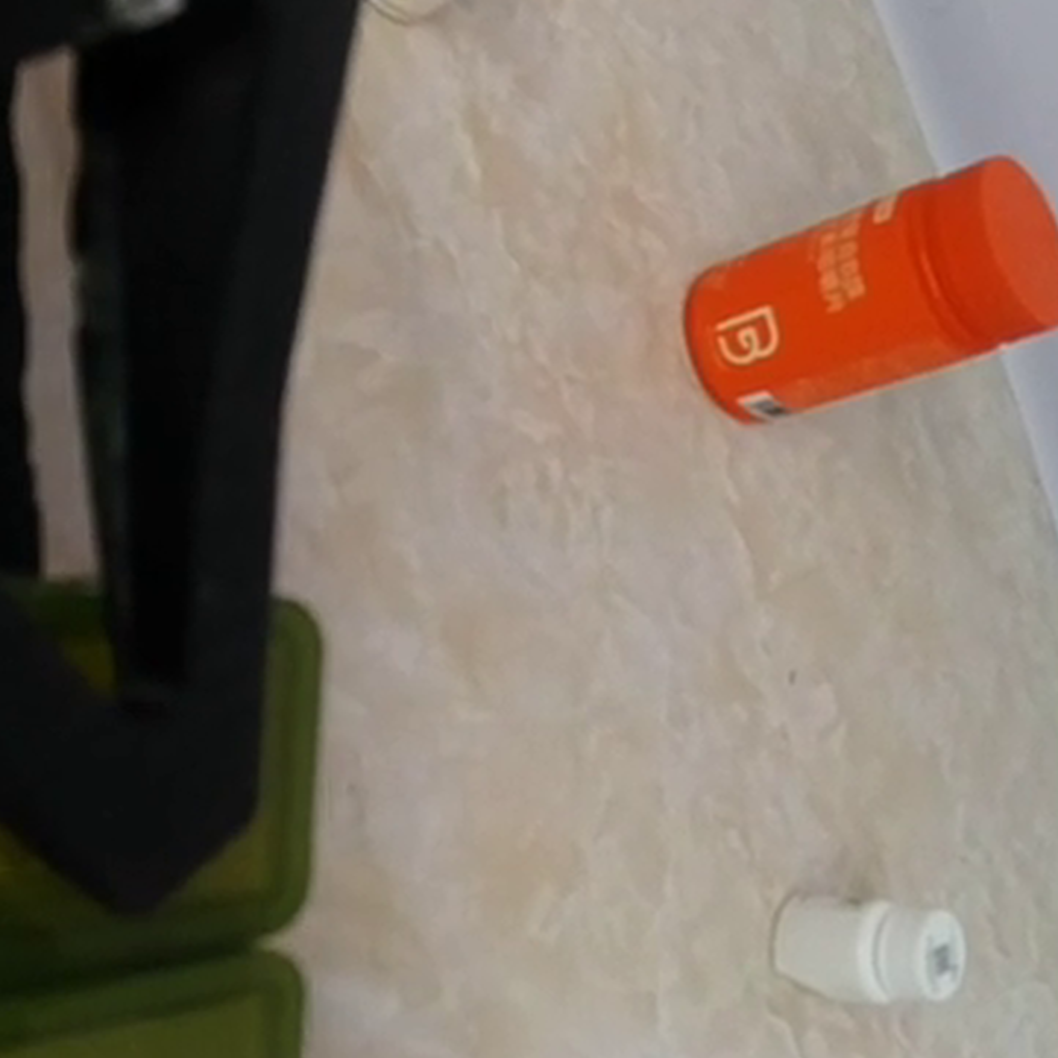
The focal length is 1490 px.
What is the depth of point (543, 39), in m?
0.453
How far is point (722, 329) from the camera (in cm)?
44.5
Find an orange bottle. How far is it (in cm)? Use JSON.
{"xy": [948, 271], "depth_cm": 38.5}
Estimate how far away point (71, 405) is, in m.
0.317
